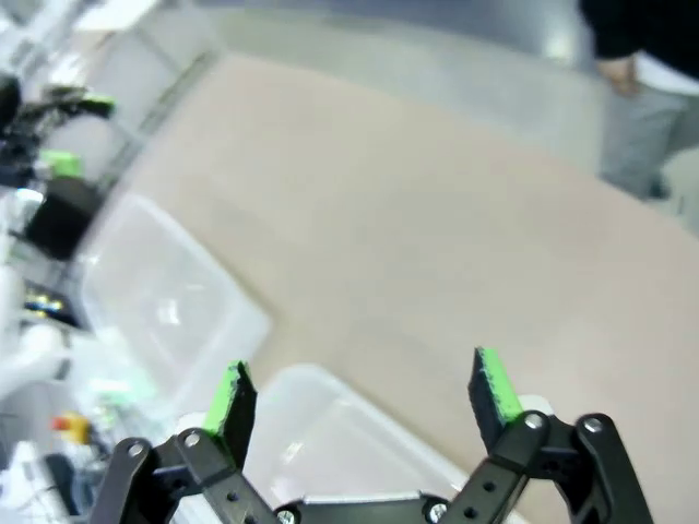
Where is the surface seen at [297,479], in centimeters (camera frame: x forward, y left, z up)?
(42.6, 6.3, -25.0)

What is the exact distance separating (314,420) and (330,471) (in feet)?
0.21

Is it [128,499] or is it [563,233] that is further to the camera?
[563,233]

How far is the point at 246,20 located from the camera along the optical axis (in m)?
2.60

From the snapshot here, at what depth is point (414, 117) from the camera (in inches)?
21.90

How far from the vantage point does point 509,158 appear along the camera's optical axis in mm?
478

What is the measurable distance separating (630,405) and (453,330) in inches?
8.59

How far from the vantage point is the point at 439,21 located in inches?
72.82

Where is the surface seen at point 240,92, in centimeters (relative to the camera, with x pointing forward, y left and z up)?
(74.2, 22.5, 36.6)

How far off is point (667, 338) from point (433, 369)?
0.894ft

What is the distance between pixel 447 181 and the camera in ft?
1.64

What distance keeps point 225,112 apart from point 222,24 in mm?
2716

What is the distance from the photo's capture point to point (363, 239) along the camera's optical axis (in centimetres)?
51.2

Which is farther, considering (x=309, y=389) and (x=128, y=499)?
(x=309, y=389)

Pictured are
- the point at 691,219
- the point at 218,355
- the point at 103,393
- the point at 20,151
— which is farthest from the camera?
the point at 691,219

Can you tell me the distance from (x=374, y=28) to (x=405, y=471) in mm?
2293

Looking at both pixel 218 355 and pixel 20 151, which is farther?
pixel 218 355

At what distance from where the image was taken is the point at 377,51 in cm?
193.2

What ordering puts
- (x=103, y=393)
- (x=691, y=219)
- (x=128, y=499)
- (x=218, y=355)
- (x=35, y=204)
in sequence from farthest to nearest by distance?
(x=35, y=204), (x=691, y=219), (x=103, y=393), (x=218, y=355), (x=128, y=499)

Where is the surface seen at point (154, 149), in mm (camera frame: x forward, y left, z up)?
(792, 440, 272)

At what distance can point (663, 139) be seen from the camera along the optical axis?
669 millimetres

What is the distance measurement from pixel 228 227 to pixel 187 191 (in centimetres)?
15.4

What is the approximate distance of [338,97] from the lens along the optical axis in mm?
629
